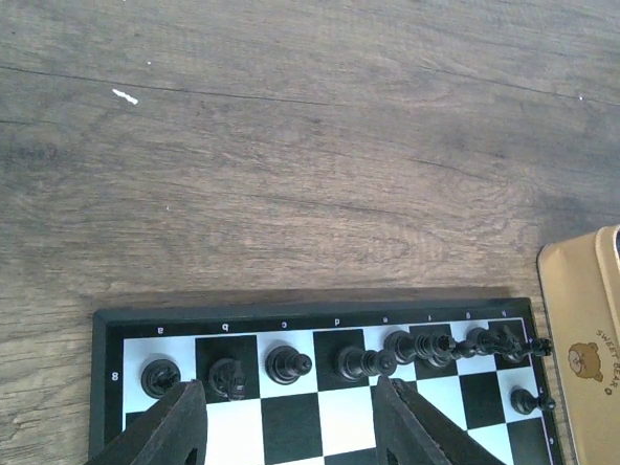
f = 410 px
The along-axis distance from the fingertips to the pawn at pixel (523,402) works out to 4.8 inches.
The along-axis distance from the fingertips to the board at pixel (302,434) works out to 3.1 inches.
To face the board head-on, the hand should translate 0.2 inches to the right and 3.9 inches down.
The left/right gap between the gripper fingers and the pawn at pixel (523,402) measures 5.8 inches to the right.
